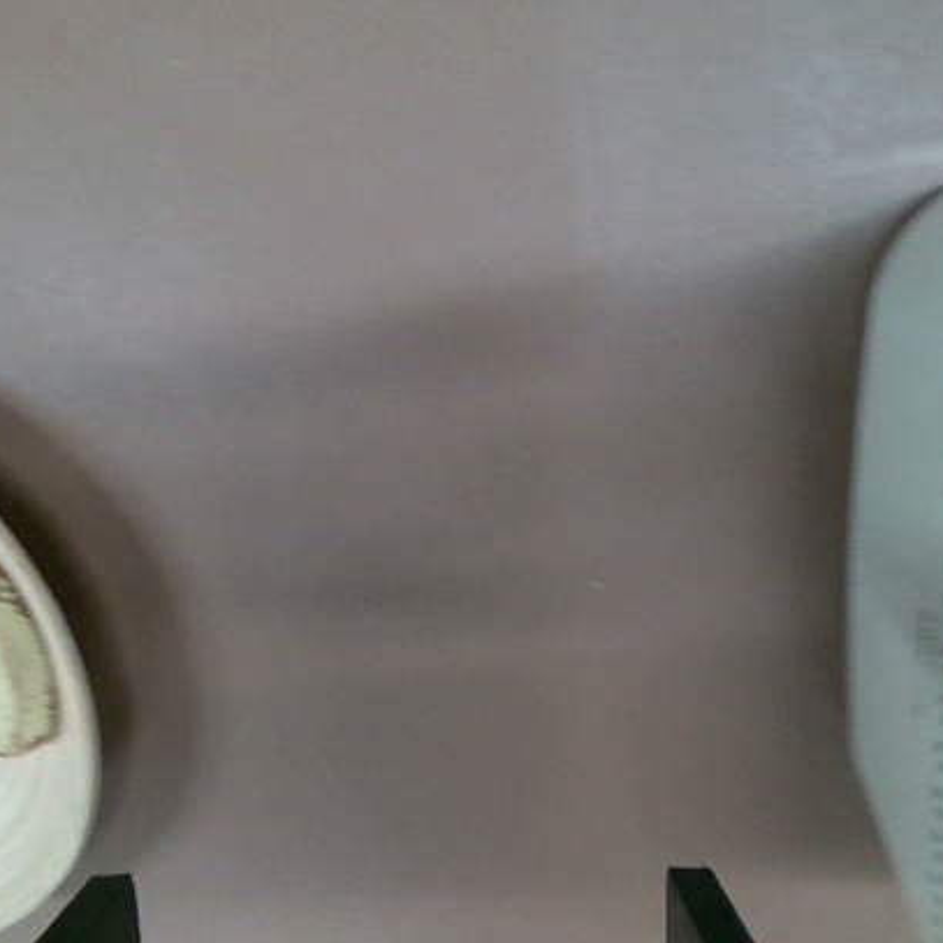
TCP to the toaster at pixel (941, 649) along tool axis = 4.9 centimetres.
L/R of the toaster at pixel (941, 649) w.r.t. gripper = Right.
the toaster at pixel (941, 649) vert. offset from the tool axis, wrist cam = Up: 3.3 centimetres.
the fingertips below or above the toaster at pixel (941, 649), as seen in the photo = Below.
